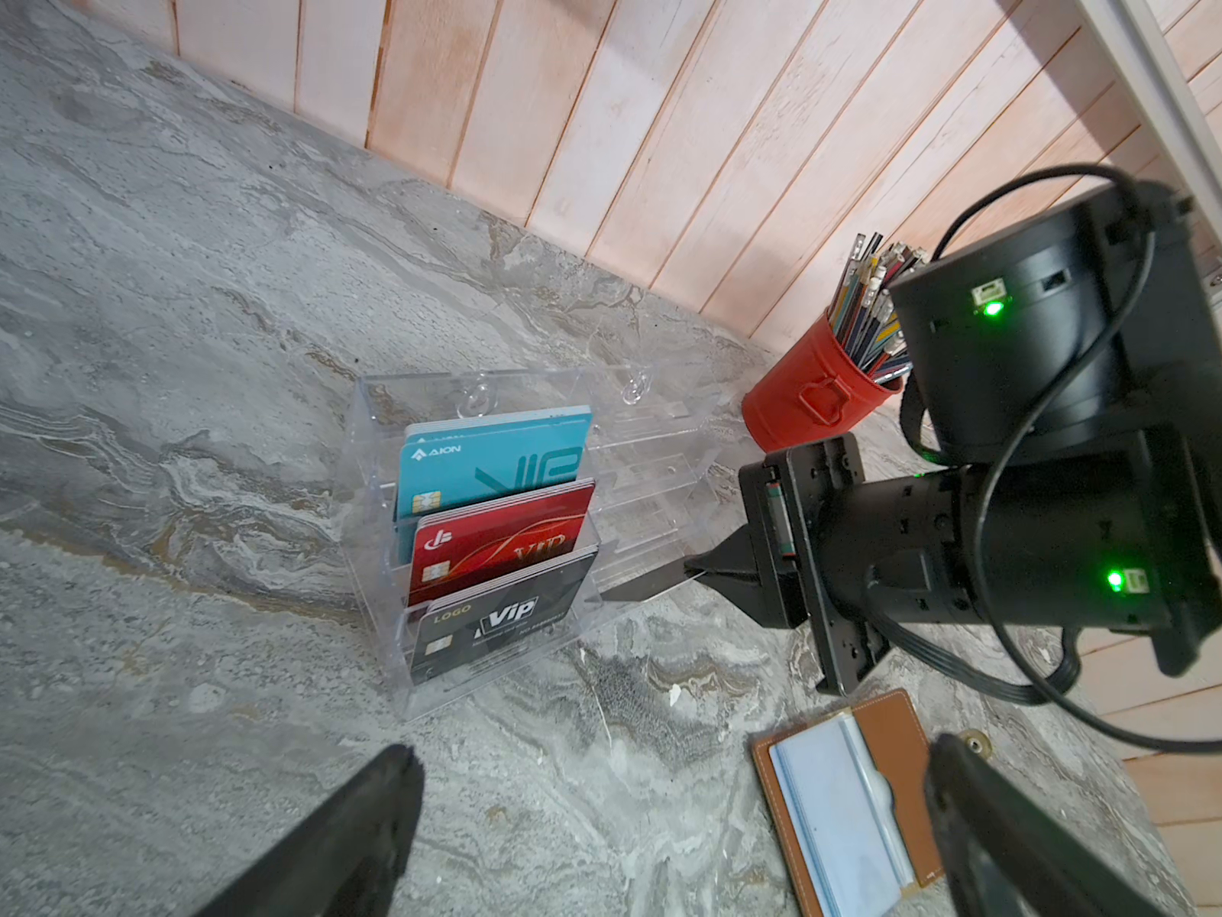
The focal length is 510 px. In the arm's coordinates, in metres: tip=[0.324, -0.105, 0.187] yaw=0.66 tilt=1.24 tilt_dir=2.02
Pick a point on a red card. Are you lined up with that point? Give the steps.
Red card: at (478, 542)
Where the gripper would land, going straight down: (434, 871)
Error right in the picture ≈ -0.025 m, ignoring height (the point only appears right of the landing spot because of the viewpoint)
Error up in the picture ≈ 0.100 m
Picture right, in the arm's axes = (cos(yaw), sin(yaw)) = (cos(0.66), sin(0.66)) = (0.790, 0.613)
Picture up, in the arm's axes = (-sin(yaw), cos(yaw)) = (-0.613, 0.790)
Move = error right × picture right + error up × picture up = -0.025 × (0.790, 0.613) + 0.100 × (-0.613, 0.790) = (-0.081, 0.064) m
Goal = tip + move = (0.324, -0.105) + (-0.081, 0.064) = (0.243, -0.041) m
Length of the move = √((-0.081)² + 0.064²) = 0.103 m
Lined up (within 0.02 m)? 0.103 ≥ 0.02, so no
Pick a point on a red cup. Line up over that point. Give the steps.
Red cup: at (814, 396)
Where the gripper would land, going straight down: (434, 871)
Error right in the picture ≈ 0.214 m
Error up in the picture ≈ 0.317 m
Picture right, in the arm's axes = (cos(yaw), sin(yaw)) = (cos(0.66), sin(0.66)) = (0.790, 0.613)
Picture up, in the arm's axes = (-sin(yaw), cos(yaw)) = (-0.613, 0.790)
Move = error right × picture right + error up × picture up = 0.214 × (0.790, 0.613) + 0.317 × (-0.613, 0.790) = (-0.025, 0.382) m
Goal = tip + move = (0.324, -0.105) + (-0.025, 0.382) = (0.299, 0.277) m
Length of the move = √((-0.025)² + 0.382²) = 0.383 m
Lined up to begin with (within 0.02 m)? 0.383 ≥ 0.02, so no
